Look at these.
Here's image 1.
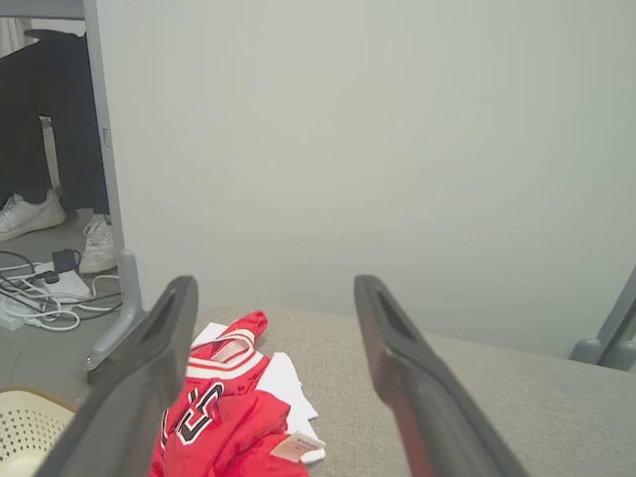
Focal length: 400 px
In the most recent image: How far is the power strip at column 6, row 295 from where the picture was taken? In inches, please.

40.8 inches

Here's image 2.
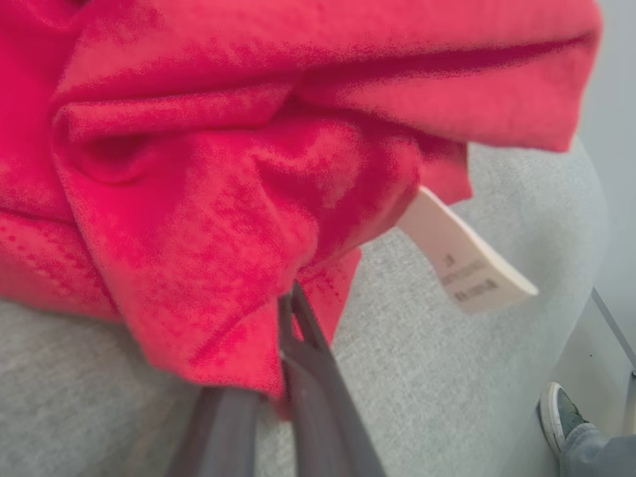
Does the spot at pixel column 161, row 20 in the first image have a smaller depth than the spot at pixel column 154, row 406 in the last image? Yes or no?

no

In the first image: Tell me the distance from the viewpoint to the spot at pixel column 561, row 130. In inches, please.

25.0 inches

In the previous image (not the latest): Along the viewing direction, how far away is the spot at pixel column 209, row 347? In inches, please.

14.8 inches

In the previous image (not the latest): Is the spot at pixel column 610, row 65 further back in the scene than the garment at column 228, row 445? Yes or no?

yes

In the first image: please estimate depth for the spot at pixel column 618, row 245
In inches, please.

27.0 inches

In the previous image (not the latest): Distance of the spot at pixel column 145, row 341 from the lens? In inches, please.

3.1 inches

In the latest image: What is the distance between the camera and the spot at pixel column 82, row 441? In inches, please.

2.9 inches

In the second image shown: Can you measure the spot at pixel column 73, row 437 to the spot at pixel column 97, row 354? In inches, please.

0.7 inches

